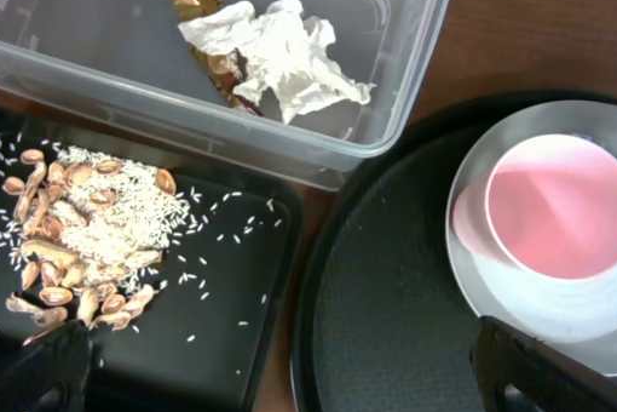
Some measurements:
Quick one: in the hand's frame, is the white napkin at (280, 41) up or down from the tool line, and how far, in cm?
The gripper's vertical error to the white napkin at (280, 41), expressed in its own frame, is 5.2 cm up.
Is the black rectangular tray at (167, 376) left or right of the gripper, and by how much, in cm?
I'd say 8.4 cm left.
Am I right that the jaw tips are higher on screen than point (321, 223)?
No.
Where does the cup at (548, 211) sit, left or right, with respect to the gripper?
Easy: right.
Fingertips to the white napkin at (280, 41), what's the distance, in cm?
About 22.5 cm straight-line.
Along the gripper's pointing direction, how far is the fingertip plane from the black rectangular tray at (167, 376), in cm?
The black rectangular tray at (167, 376) is 12.5 cm ahead.
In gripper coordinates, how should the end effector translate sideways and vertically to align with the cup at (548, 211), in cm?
To line the gripper up with the cup at (548, 211) in its own frame, it should move 16.8 cm right and 4.3 cm down.
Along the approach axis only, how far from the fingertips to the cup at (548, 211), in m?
The cup at (548, 211): 0.150 m.
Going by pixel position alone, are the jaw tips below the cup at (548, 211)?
Yes.
